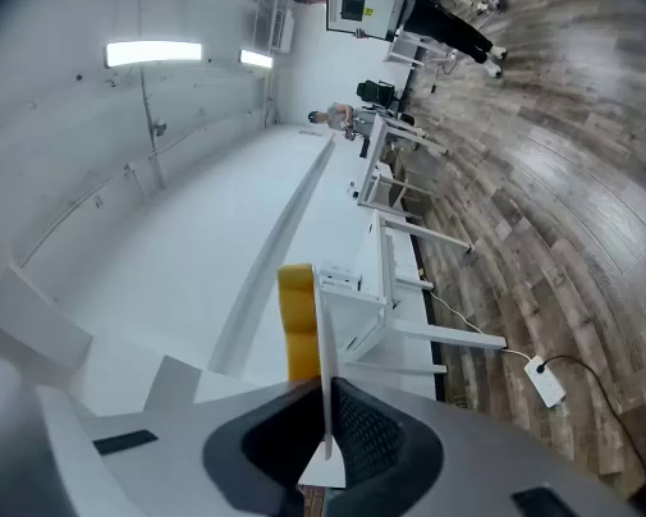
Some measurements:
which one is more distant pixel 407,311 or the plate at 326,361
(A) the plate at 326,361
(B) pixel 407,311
B
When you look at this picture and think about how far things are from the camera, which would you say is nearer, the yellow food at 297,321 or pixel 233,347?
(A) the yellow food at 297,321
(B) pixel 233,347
A
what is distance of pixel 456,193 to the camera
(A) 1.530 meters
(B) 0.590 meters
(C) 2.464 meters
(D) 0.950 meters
A
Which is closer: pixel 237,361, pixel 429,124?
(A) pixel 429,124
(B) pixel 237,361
B
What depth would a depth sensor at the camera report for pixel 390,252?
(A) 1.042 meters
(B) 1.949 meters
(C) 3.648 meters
A
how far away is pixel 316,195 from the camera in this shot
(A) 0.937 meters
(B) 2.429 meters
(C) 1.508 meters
B
